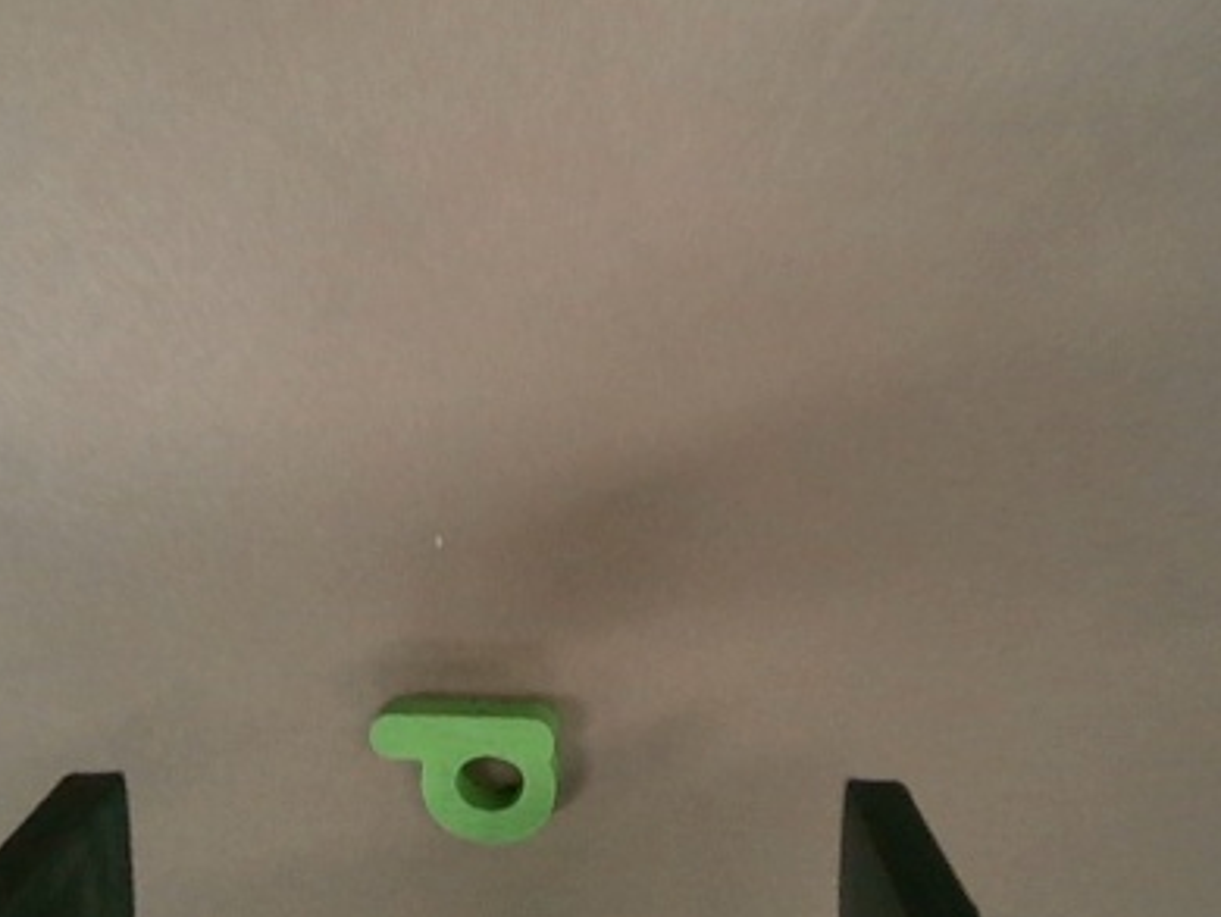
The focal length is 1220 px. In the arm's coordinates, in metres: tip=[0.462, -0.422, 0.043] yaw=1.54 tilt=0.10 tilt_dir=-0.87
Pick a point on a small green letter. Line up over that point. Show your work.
Small green letter: at (477, 765)
Going straight down, the gripper lands at: (519, 712)
Gap right in the image ≈ -0.009 m
Gap up in the image ≈ -0.013 m
Image right, in the arm's axes = (cos(yaw), sin(yaw)) = (cos(1.54), sin(1.54)) = (0.031, 1.000)
Image up, in the arm's axes = (-sin(yaw), cos(yaw)) = (-1.000, 0.031)
Move = gap right × image right + gap up × image up = -0.009 × (0.031, 1.000) + (-0.013) × (-1.000, 0.031) = (0.013, -0.009) m
New position = tip + move = (0.462, -0.422) + (0.013, -0.009) = (0.475, -0.431) m
Length of the move = √(0.013² + (-0.009)²) = 0.016 m
Lined up already (within 0.02 m)? 0.016 < 0.02, so yes
